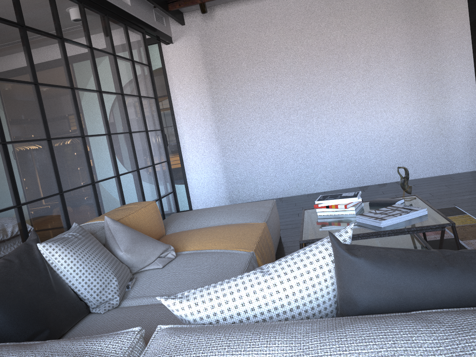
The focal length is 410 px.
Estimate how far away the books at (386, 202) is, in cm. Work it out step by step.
Edge pixels: (369, 204), (404, 202)
Physical size ≈ 22.5 cm
Apparent size = √((404 - 369)² + (204 - 202)²) = 35 px
Distance = focal length × physical size / apparent size = 410 × 22.5 / 35 = 263.6 cm
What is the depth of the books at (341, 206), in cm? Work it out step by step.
Edge pixels: (314, 208), (362, 202)
Physical size ≈ 31.0 cm
Apparent size = √((362 - 314)² + (208 - 202)²) = 48 px
Distance = focal length × physical size / apparent size = 410 × 31.0 / 48 = 264.8 cm
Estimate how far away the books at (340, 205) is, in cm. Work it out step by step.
Edge pixels: (314, 205), (361, 201)
Physical size ≈ 30.6 cm
Apparent size = √((361 - 314)² + (205 - 201)²) = 47 px
Distance = focal length × physical size / apparent size = 410 × 30.6 / 47 = 266.9 cm
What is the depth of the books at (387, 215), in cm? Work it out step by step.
Edge pixels: (361, 223), (423, 208)
Physical size ≈ 35.0 cm
Apparent size = √((423 - 361)² + (223 - 208)²) = 64 px
Distance = focal length × physical size / apparent size = 410 × 35.0 / 64 = 224.2 cm
